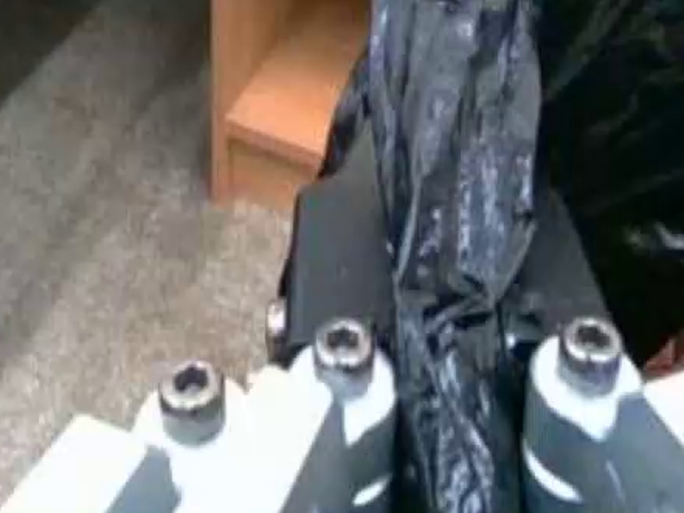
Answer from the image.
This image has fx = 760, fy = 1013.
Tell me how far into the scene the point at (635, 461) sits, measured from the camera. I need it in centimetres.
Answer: That's 8.2 centimetres.
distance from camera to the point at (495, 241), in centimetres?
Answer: About 10.2 centimetres from the camera.
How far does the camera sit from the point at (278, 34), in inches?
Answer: Roughly 27.4 inches.
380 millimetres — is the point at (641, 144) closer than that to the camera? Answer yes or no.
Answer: Yes
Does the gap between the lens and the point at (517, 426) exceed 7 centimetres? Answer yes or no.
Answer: Yes
